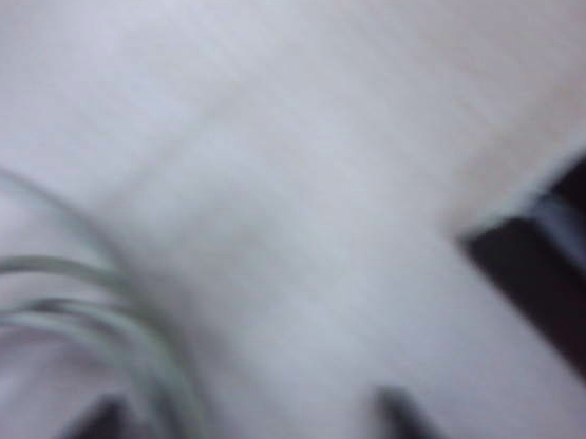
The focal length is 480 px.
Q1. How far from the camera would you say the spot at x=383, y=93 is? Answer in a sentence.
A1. The scene depth at the spot at x=383, y=93 is 10.7 centimetres.

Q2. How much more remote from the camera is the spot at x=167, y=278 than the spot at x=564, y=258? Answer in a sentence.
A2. Along the optical axis, the spot at x=167, y=278 is offset behind the spot at x=564, y=258 by 2.6 centimetres.

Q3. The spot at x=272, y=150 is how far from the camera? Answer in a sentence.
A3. The scene depth at the spot at x=272, y=150 is 10.8 centimetres.

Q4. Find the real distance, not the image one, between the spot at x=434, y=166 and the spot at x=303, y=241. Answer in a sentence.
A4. The distance from the spot at x=434, y=166 to the spot at x=303, y=241 is 3.3 centimetres.

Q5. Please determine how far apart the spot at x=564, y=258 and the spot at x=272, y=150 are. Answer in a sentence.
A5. The distance separating the spot at x=564, y=258 and the spot at x=272, y=150 is roughly 6.1 centimetres.

